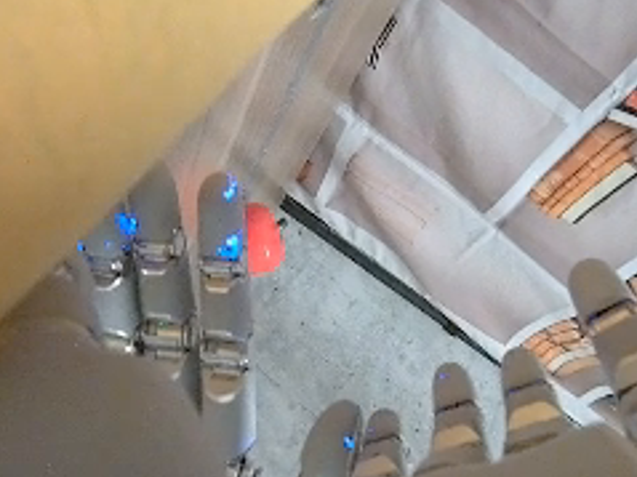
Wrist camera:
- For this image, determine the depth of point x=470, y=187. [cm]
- 74.2 cm
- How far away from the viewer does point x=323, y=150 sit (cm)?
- 82.5 cm
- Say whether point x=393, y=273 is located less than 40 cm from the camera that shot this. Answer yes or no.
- no
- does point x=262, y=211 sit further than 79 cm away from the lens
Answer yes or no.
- no
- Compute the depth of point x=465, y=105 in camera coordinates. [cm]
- 67.3 cm
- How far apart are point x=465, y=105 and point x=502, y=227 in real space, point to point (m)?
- 0.161 m
